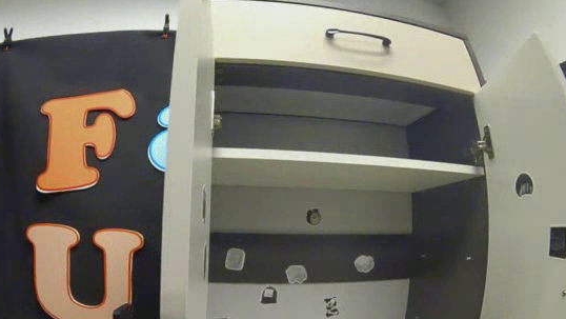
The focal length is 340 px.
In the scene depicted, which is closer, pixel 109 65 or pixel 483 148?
pixel 483 148

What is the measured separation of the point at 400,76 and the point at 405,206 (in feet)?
1.38

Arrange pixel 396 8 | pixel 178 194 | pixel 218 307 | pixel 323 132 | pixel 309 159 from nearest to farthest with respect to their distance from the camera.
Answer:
pixel 178 194 < pixel 309 159 < pixel 218 307 < pixel 323 132 < pixel 396 8

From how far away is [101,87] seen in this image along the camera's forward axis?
96.7 centimetres

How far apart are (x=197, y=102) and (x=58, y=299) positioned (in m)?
0.95

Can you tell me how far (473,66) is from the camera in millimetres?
671

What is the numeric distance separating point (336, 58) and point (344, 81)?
63 mm

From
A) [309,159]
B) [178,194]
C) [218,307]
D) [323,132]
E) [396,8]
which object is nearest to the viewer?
[178,194]

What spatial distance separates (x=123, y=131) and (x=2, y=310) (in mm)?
794

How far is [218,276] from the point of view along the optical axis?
2.287 feet

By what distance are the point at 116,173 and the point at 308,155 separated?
2.100 ft

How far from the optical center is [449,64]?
0.65 m

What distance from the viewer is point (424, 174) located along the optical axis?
62.6 centimetres

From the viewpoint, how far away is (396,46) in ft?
2.04

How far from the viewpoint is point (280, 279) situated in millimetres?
733

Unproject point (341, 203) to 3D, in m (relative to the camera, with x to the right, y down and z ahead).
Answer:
(0.146, 0.119, 0.818)

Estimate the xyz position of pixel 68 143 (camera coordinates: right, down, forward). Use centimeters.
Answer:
(-64.6, -7.5, 88.2)

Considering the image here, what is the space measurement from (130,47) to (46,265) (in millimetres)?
875

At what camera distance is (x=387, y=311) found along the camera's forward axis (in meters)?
0.79

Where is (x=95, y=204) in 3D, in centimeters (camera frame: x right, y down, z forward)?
(-54.2, 14.0, 85.9)

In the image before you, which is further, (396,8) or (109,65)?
(396,8)

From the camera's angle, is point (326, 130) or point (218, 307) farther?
point (326, 130)

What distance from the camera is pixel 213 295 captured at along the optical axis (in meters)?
0.68
